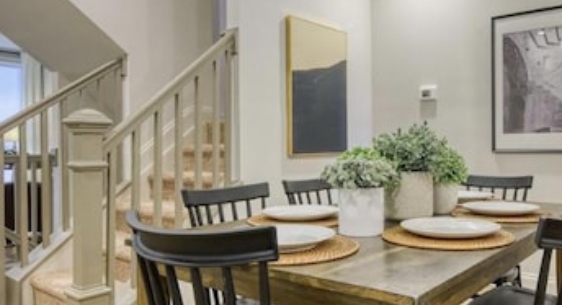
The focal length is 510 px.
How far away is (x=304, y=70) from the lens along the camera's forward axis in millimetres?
3477

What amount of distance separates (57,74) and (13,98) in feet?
15.8

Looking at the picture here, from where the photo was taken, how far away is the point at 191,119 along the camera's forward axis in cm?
420

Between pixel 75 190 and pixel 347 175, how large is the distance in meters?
1.33

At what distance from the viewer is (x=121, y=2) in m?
3.66

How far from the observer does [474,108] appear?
11.7 ft

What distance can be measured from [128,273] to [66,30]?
71.2 inches

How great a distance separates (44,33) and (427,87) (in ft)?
9.29

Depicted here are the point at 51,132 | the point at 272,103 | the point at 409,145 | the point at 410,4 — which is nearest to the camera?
the point at 409,145

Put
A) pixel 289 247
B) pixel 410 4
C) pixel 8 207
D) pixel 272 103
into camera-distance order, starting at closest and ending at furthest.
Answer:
pixel 289 247 < pixel 272 103 < pixel 410 4 < pixel 8 207

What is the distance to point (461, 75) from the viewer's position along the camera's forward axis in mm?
3633

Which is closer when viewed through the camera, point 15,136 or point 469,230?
point 469,230

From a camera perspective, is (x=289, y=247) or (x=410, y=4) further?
(x=410, y=4)

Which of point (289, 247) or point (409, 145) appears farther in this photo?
point (409, 145)

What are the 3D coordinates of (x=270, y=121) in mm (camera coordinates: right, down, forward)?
(-64, -199, 3291)

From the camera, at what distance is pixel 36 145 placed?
781 cm

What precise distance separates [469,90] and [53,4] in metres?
2.92

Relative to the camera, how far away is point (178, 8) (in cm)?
408

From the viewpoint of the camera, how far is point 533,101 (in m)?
3.27

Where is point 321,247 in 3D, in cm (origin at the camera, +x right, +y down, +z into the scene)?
(11, 26, 138)

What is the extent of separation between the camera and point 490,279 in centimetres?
135

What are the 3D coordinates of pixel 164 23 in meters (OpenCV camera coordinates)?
(-0.89, -0.99, 3.97)

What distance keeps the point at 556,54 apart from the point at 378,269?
8.79 feet
